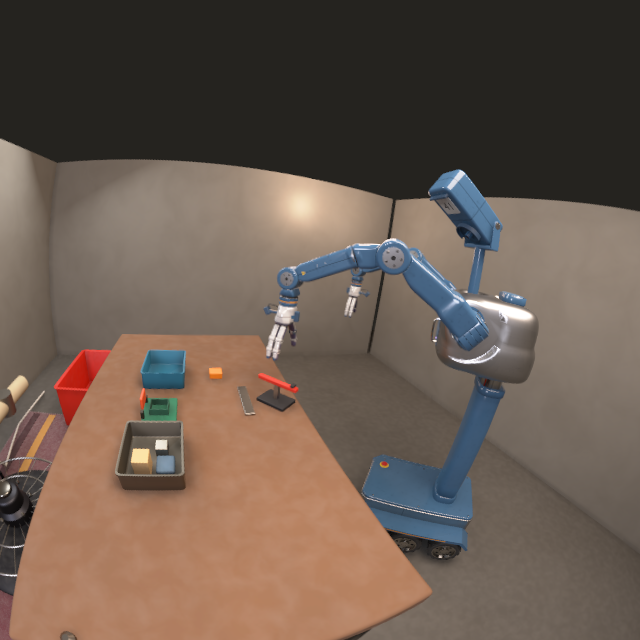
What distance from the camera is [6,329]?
4.131 feet

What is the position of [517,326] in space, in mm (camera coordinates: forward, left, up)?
(796, -645, -21)

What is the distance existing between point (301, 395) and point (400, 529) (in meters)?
1.563

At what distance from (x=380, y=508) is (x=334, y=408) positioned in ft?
4.013

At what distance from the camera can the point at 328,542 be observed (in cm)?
41.7

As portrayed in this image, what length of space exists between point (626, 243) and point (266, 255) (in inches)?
118.70

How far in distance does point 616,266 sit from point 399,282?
7.488 ft

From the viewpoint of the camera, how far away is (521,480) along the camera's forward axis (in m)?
1.497

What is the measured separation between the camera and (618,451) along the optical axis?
975 millimetres

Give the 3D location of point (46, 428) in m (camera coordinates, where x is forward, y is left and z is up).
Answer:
(1.223, 1.827, -0.725)

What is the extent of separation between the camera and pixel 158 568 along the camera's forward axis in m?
0.291

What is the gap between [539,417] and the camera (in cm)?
159.5

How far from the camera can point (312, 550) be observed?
0.397 meters

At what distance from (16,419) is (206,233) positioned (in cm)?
233.0

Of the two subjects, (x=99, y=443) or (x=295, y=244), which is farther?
(x=295, y=244)

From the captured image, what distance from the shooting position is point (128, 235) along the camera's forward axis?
2.215 meters

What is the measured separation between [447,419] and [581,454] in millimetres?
1241

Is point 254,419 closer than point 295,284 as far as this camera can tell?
Yes

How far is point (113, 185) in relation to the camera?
2005 mm

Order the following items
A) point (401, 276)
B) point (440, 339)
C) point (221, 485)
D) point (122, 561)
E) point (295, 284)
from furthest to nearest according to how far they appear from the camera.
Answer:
point (401, 276) > point (440, 339) > point (295, 284) > point (221, 485) > point (122, 561)

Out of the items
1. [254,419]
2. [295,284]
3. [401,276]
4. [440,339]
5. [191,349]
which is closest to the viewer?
[254,419]

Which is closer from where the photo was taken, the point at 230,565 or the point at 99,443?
the point at 230,565

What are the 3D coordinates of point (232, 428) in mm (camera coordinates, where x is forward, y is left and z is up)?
(709, 232, -288)
